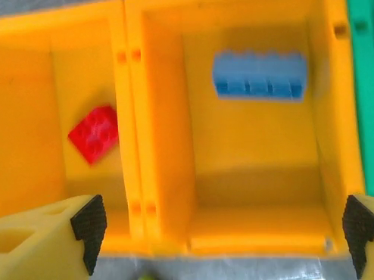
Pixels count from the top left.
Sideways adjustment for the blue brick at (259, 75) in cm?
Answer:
2.4 cm right
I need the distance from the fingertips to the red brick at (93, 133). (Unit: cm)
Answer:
17.5 cm
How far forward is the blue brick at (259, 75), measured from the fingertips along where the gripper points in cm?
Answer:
11.5 cm
